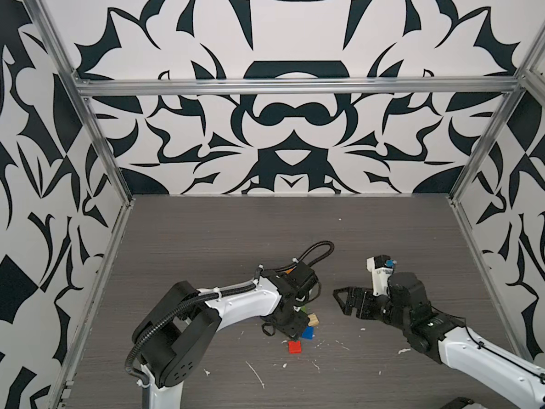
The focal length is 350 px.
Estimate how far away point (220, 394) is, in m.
0.835
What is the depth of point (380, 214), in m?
1.229
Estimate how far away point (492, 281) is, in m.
1.075
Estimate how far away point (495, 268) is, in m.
1.086
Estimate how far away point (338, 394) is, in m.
0.822
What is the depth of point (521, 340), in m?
0.952
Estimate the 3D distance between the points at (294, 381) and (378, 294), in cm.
29.8
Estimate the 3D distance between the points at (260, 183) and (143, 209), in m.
0.434
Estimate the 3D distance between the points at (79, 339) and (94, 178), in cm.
47.9
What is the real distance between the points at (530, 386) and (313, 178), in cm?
88.4
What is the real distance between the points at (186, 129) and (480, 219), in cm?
99.2
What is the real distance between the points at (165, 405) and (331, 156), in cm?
87.5
